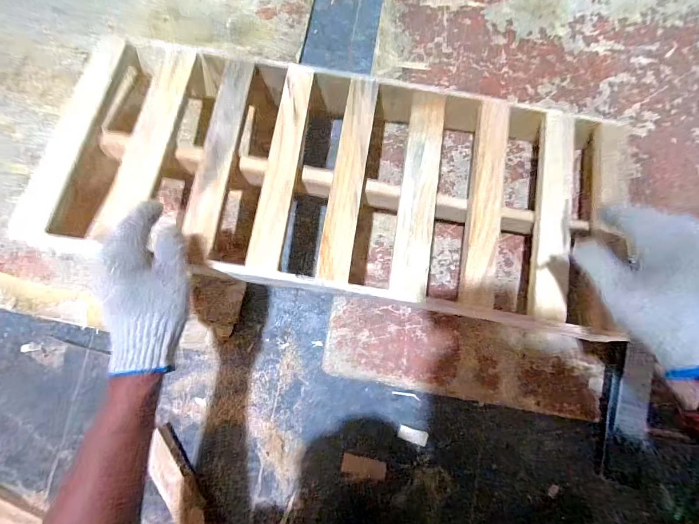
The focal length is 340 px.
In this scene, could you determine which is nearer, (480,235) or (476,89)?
(480,235)

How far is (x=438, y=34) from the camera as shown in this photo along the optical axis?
56.2 cm

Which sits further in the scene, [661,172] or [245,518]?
[661,172]

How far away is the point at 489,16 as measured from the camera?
567 millimetres

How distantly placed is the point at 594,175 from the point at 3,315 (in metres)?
0.894

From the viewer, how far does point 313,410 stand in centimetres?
48.6

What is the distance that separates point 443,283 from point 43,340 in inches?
24.15

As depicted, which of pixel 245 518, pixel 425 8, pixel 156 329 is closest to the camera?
pixel 156 329

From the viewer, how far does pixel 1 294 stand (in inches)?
19.35

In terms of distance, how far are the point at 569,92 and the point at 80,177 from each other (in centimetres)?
71.0

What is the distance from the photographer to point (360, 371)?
0.478 metres

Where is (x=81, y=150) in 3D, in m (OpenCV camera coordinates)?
(-0.323, -0.134, 0.395)

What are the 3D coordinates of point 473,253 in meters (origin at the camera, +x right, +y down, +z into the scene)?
(0.148, -0.010, 0.405)

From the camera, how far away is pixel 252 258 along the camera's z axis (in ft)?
1.246

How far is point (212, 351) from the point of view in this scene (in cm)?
49.2

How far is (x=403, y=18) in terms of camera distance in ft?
1.857

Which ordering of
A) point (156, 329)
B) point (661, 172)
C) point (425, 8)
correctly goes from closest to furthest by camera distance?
point (156, 329) → point (661, 172) → point (425, 8)

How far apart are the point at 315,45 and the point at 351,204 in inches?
13.78

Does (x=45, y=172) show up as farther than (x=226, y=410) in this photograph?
No

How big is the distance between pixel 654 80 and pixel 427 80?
355mm

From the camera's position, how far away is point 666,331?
261mm

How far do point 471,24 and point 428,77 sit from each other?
122 millimetres

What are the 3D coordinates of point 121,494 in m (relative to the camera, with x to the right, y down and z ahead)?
(-0.186, 0.189, 0.268)
